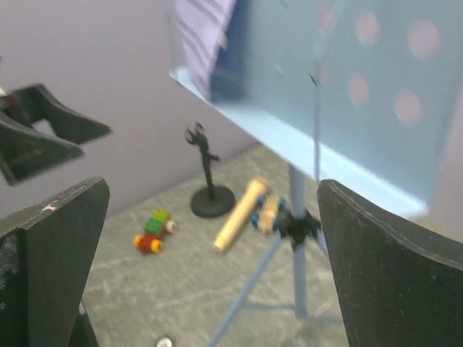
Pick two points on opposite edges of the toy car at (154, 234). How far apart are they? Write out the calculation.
Real span ~ 10.6 cm
Edge pixels: (141, 252), (170, 215)
Span in the image = sqrt((170 - 141)**2 + (252 - 215)**2) = 47 px
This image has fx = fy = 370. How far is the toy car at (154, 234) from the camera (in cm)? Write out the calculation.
Depth = focal length * real span / span in the image = 370 * 10.6 / 47 = 83.4 cm
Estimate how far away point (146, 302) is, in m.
0.73
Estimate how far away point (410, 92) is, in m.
0.22
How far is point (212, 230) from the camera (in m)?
0.87
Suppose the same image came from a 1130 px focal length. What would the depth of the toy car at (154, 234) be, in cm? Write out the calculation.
Depth = focal length * real span / span in the image = 1130 * 10.6 / 47 = 254.9 cm
